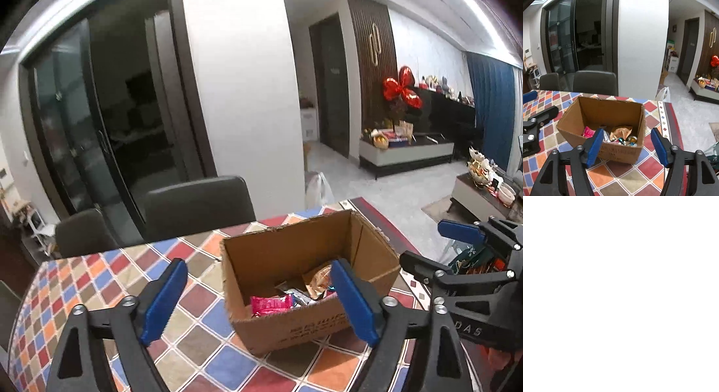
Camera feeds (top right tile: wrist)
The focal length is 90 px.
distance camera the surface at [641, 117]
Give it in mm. The camera is 277 millimetres from the surface at [641, 117].
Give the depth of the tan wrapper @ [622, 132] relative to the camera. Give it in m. Its depth is about 0.306 metres.
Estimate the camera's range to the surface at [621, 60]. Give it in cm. Roughly 115.8 centimetres from the viewpoint.
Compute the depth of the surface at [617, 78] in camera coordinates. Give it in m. I'd say 1.336 metres.
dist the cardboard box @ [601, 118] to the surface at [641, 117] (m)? About 0.159 metres, straight-line.
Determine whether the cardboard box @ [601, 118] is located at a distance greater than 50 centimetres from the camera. No.
